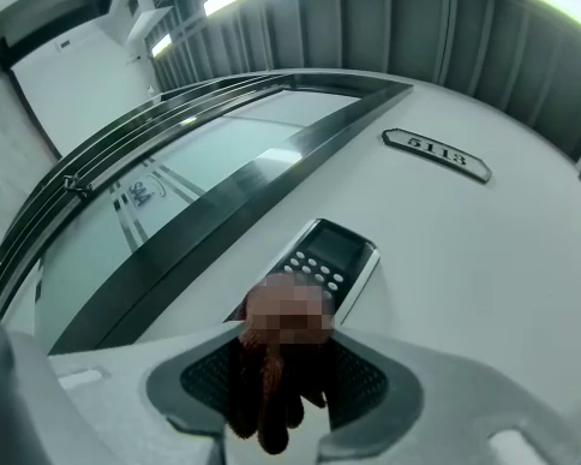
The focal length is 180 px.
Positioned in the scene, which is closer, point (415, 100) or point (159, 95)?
point (415, 100)

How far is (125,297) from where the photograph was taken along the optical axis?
0.513ft

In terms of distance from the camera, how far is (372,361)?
0.059m

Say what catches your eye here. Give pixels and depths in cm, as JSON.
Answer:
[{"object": "number plate", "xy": [437, 156], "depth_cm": 30.8}]

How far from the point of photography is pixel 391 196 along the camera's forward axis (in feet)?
0.851

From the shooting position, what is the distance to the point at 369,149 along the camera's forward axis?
1.152 feet

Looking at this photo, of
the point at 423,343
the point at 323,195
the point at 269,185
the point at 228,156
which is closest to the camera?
the point at 423,343

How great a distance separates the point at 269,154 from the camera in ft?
0.979

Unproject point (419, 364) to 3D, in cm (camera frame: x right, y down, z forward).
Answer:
(4.6, 4.7, 4.8)

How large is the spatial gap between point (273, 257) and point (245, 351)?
0.141m

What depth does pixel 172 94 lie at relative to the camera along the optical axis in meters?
2.297

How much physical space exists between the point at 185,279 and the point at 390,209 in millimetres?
287

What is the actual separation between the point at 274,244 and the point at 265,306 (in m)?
0.154

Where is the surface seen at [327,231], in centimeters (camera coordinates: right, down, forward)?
(3.9, -0.1, 19.0)

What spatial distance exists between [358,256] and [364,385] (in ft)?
0.388

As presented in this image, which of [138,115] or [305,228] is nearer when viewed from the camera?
[305,228]

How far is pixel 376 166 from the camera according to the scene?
311mm

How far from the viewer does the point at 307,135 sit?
0.333 m
